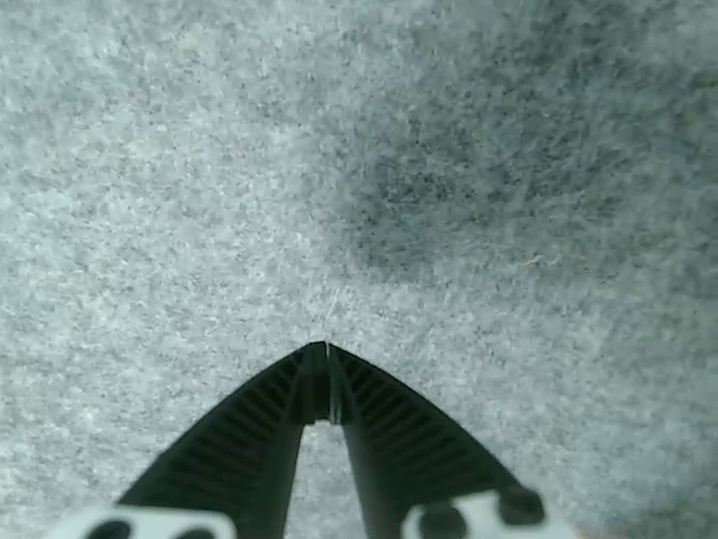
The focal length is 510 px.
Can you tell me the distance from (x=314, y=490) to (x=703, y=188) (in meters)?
0.157

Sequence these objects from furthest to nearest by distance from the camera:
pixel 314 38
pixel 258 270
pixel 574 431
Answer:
pixel 574 431
pixel 258 270
pixel 314 38

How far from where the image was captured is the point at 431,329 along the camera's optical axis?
15.7cm

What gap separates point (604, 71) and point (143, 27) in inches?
4.56

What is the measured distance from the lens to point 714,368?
0.537 ft

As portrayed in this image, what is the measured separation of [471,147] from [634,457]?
122 mm

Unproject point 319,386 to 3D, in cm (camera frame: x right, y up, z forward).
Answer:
(-0.9, -2.7, 11.8)

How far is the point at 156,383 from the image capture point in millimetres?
165

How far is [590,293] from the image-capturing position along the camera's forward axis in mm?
153

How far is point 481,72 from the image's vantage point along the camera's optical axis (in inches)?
5.08

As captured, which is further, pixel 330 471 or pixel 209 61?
pixel 330 471

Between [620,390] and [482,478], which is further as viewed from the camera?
[620,390]

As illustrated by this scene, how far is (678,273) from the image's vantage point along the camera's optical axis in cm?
15.1

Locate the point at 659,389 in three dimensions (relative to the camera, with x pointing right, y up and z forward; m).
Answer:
(0.098, -0.038, 0.166)

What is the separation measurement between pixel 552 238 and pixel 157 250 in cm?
11.4

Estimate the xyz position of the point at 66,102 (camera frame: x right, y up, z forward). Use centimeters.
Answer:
(-7.5, 4.4, 13.1)

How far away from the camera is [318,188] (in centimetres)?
14.0

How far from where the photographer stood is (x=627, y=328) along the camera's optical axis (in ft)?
0.516

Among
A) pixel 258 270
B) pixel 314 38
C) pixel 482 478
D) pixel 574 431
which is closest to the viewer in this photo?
pixel 482 478

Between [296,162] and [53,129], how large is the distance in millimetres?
64

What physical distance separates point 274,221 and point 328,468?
3.61 inches

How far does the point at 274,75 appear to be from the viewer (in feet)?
0.424
